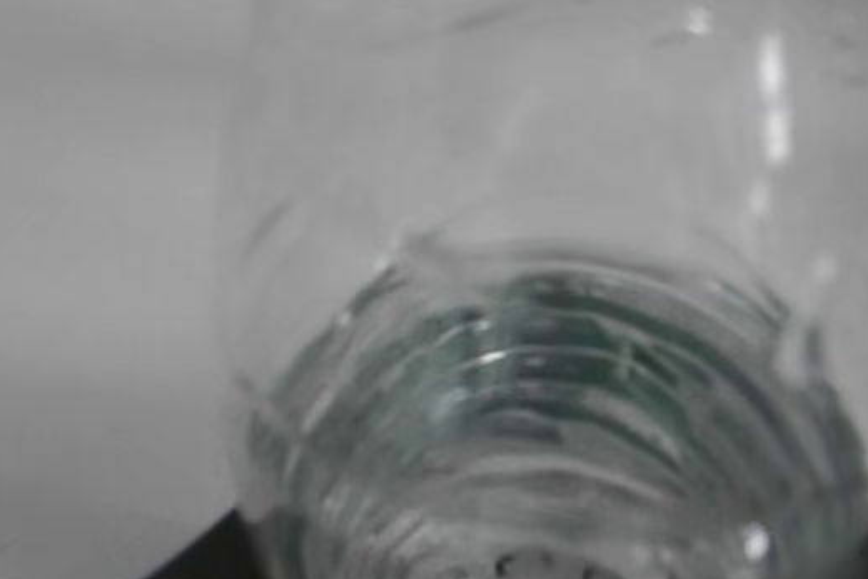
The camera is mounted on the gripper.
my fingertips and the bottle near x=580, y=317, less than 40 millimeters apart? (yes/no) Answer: No
